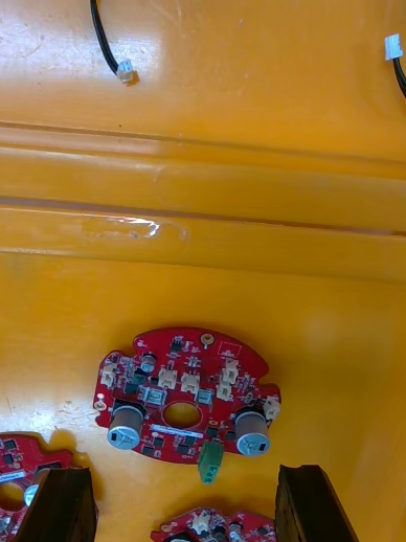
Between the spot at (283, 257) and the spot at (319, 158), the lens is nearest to the spot at (283, 257).
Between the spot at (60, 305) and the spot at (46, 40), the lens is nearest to the spot at (46, 40).
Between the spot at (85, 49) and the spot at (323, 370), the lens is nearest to the spot at (85, 49).
